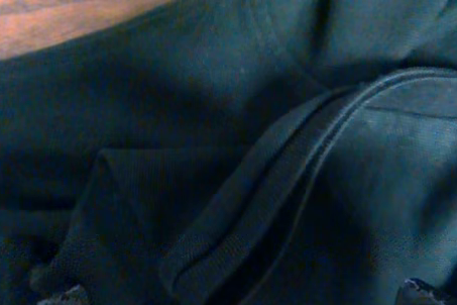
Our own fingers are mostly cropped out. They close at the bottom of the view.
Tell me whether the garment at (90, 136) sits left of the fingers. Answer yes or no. Yes
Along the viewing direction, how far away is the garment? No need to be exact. That's 0.12 meters.
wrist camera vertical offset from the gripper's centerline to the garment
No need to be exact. Go 0.03 meters up.
